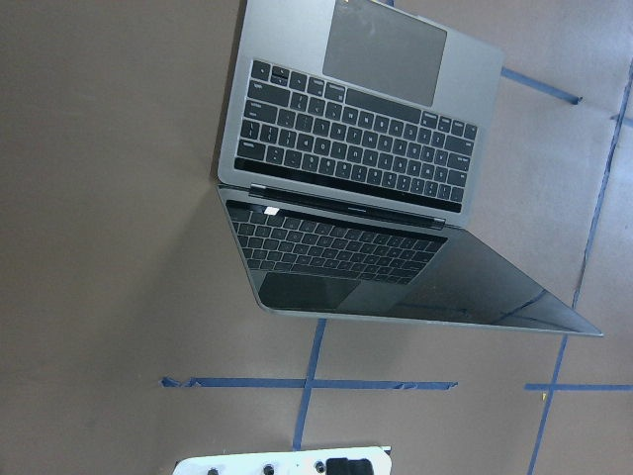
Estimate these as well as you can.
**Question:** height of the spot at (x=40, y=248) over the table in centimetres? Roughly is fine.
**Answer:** Approximately 0 cm

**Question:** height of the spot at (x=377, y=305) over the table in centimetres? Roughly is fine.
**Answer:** Approximately 20 cm

